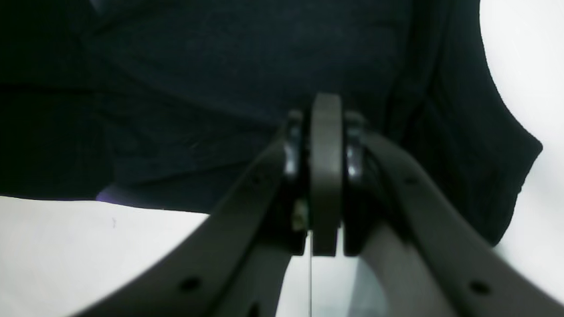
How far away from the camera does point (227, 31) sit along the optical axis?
0.694 ft

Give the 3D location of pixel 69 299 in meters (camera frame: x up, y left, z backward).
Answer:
(-0.093, 0.138, -0.263)

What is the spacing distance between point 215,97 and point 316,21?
0.070 meters

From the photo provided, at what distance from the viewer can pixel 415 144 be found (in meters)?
0.176

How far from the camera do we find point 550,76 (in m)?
0.155

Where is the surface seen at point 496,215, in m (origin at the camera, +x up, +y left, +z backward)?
(-0.027, -0.102, -0.163)

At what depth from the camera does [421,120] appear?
174 millimetres

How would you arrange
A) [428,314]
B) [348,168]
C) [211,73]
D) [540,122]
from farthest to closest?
[211,73]
[540,122]
[348,168]
[428,314]

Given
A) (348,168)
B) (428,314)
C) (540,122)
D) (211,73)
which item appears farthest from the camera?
(211,73)

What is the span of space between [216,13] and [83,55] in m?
0.092

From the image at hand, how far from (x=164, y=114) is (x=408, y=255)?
0.618ft

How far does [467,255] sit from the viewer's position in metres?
0.061

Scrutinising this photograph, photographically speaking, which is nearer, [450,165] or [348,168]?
[348,168]

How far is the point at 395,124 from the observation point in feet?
0.585

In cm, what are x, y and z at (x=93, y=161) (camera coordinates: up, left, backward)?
(-0.2, 11.6, -24.7)

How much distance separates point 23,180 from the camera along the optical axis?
10.66 inches

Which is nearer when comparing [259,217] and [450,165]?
[259,217]

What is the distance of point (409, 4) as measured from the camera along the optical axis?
175 millimetres

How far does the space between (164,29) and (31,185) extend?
142 mm

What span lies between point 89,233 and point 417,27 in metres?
0.235

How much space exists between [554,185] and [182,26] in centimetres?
21.5

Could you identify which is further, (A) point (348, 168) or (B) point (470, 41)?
(B) point (470, 41)

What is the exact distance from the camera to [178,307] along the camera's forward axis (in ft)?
0.184
